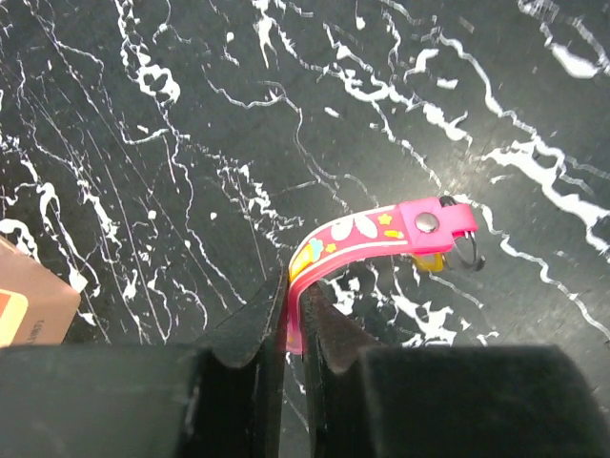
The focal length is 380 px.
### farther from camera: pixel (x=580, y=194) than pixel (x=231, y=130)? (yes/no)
no

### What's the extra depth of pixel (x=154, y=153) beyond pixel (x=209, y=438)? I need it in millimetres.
By about 221 mm.

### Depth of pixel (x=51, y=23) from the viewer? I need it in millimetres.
Somewhere near 307 mm.

